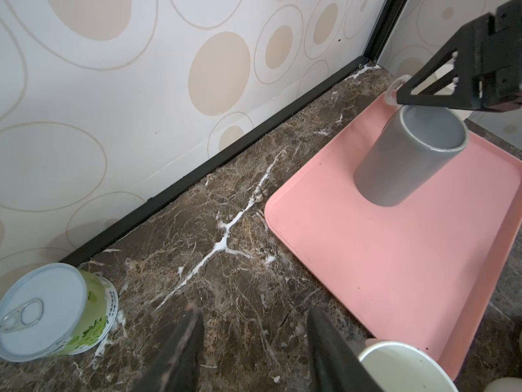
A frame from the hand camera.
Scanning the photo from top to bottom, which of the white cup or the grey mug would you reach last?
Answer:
the white cup
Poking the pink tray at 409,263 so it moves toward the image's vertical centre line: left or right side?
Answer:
right
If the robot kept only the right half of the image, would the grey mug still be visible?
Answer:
yes
